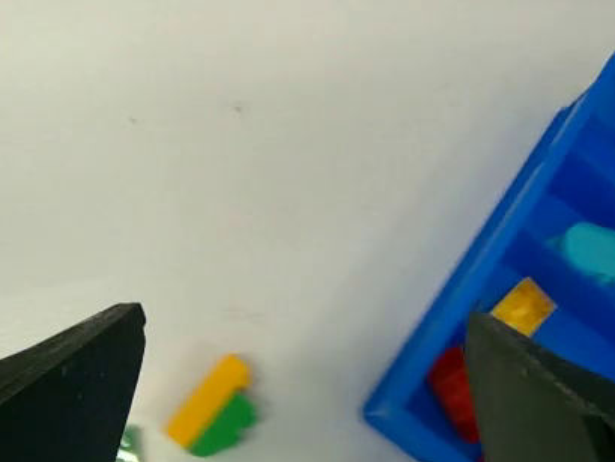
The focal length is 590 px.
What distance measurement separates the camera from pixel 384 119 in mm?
498

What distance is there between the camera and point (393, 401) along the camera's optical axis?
0.336m

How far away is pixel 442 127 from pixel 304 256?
170mm

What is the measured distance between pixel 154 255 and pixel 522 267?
277 mm

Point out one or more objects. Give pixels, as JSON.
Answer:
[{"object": "tray", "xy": [596, 163]}]

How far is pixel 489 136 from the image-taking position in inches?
20.07

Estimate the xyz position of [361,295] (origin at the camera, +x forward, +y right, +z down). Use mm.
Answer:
(442, 41, 49)

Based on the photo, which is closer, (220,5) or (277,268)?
(277,268)

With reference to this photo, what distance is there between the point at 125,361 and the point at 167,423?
0.903ft

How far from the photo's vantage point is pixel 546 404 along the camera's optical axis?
0.091 m

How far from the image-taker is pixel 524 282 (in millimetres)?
440

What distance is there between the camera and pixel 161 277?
0.422 m

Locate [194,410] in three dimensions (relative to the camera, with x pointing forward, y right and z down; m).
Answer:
(0.366, -0.070, 0.112)

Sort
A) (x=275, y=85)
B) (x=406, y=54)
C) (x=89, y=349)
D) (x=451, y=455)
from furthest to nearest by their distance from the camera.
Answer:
(x=406, y=54) → (x=275, y=85) → (x=451, y=455) → (x=89, y=349)

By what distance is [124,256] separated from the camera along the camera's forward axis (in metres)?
0.423

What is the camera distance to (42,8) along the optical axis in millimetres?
480

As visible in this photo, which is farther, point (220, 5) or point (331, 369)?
point (220, 5)

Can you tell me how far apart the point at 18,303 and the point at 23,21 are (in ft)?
0.741
